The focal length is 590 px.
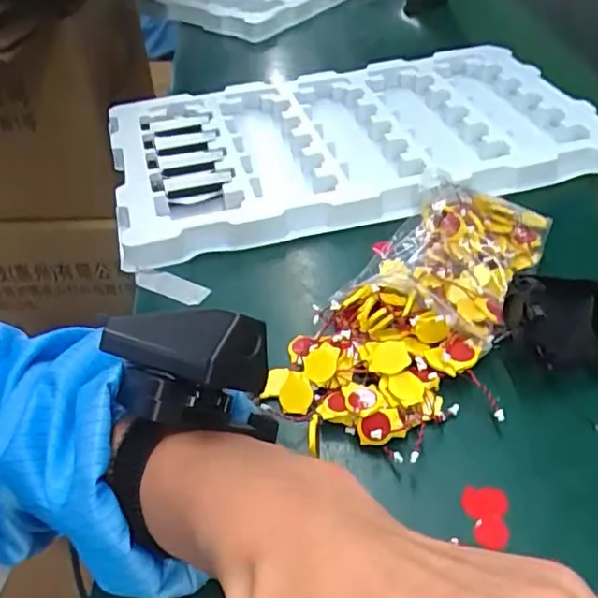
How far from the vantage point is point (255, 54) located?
30.72 inches

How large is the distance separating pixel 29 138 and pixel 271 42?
1.091 feet

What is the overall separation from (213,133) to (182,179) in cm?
7.5

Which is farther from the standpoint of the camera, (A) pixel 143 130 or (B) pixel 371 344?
(A) pixel 143 130

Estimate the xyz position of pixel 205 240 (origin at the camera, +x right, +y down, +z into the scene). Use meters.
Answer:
(-0.069, -0.043, 0.439)

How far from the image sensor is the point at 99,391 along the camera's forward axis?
23.0 cm

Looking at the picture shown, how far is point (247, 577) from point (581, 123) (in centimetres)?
49.3

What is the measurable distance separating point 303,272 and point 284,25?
41.0 cm

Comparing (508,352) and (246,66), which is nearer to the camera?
(508,352)

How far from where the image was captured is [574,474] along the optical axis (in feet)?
0.968

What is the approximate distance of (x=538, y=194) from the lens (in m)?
0.478

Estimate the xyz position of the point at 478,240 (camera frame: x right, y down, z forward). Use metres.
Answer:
(0.123, -0.040, 0.404)

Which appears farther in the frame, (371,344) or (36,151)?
(36,151)

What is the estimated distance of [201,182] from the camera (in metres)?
0.492

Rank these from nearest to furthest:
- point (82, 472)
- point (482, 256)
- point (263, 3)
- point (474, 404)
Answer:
point (82, 472), point (474, 404), point (482, 256), point (263, 3)

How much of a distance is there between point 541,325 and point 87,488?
0.843ft

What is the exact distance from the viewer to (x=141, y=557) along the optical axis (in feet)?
0.748

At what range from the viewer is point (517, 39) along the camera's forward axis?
101.9cm

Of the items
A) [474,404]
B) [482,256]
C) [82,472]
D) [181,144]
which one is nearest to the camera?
[82,472]

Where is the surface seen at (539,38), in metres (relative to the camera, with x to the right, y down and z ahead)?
(0.425, -0.459, 1.051)

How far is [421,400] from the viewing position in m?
0.321

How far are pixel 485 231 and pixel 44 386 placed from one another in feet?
0.969

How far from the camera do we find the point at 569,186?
1.571 ft
